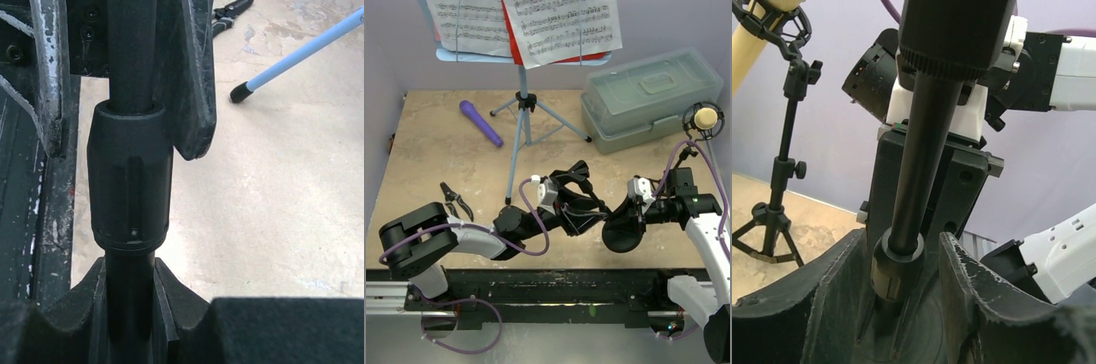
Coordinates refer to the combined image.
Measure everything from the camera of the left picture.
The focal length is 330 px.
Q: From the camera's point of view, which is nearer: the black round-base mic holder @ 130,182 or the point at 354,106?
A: black round-base mic holder @ 130,182
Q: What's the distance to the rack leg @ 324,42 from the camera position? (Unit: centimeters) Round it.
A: 36
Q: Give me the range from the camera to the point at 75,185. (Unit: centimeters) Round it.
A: 36
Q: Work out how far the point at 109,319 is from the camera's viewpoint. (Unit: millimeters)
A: 76
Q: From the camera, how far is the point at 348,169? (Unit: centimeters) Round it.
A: 40
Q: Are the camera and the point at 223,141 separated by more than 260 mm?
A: Yes.
